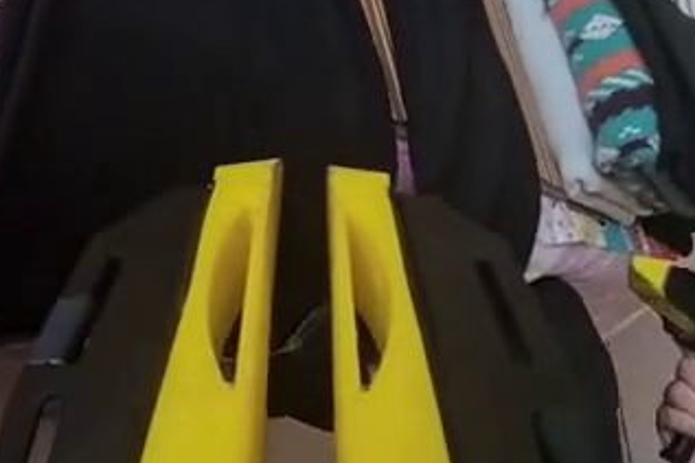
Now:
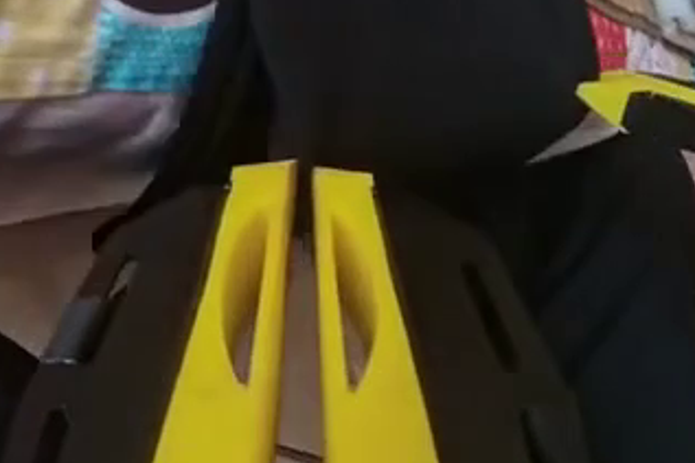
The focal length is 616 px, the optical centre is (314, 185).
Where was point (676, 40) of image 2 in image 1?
[581, 201]
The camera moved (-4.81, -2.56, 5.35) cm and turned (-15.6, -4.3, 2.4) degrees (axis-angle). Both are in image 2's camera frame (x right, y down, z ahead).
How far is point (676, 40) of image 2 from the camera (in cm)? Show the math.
Match in image 1: (581, 201)
Lens distortion: too large to triangulate
Depth ~ 79.5 cm
